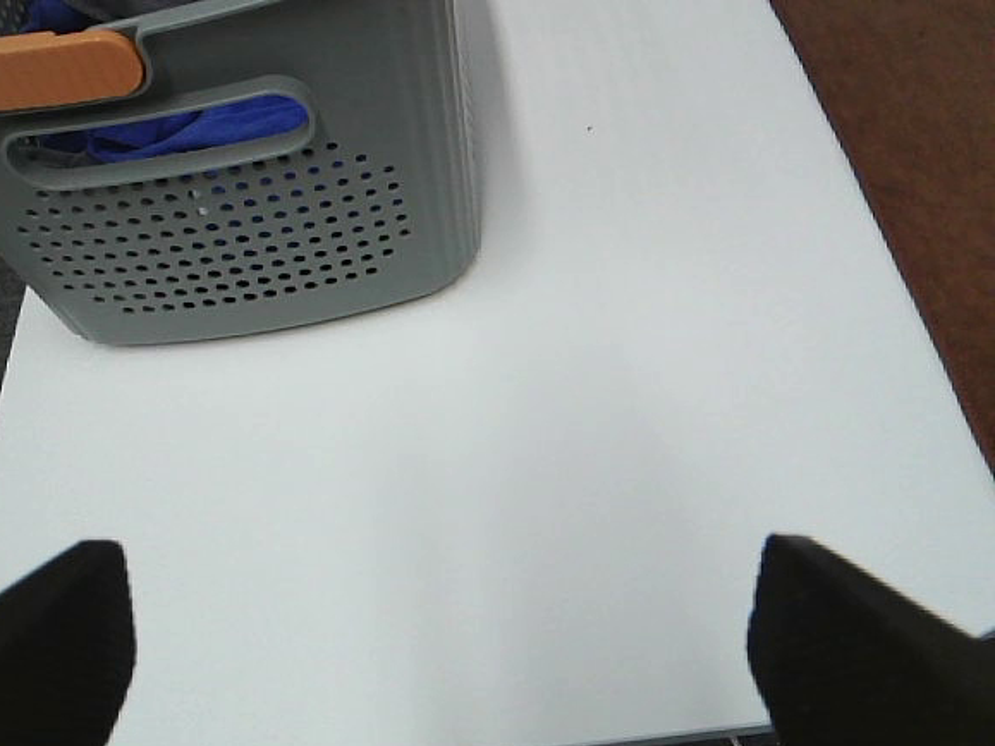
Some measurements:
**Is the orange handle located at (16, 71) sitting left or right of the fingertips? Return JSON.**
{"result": "left"}

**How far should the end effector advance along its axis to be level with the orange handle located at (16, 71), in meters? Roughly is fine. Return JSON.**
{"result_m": 0.21}

